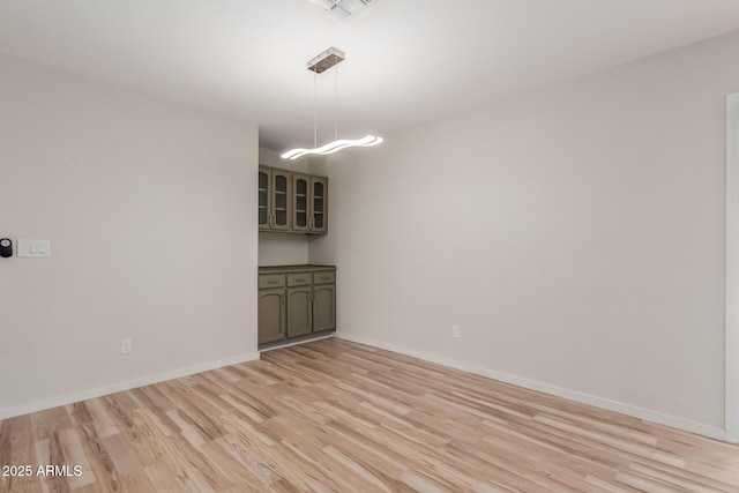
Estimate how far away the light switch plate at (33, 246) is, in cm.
273.6
